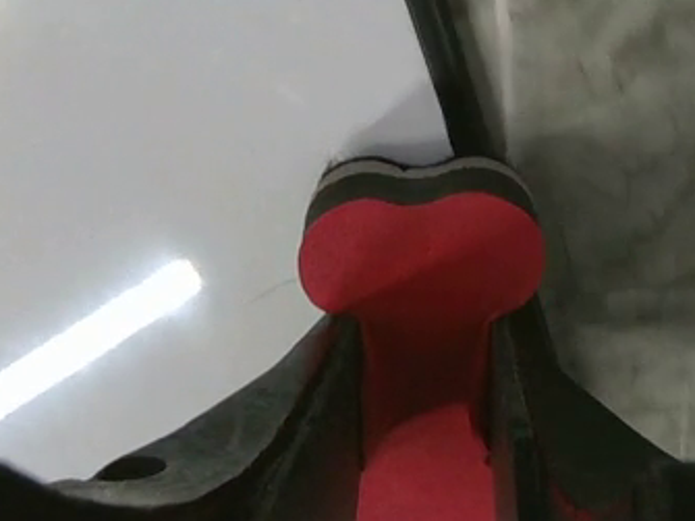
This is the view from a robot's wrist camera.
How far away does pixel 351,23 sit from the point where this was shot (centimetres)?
12.4 cm.
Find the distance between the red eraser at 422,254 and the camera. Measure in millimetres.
124 mm.
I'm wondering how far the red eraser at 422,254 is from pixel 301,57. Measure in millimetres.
36 mm.
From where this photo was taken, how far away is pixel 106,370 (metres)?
0.169 m.
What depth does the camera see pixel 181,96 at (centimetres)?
13.4 cm.
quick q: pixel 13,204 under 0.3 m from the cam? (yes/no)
Yes.
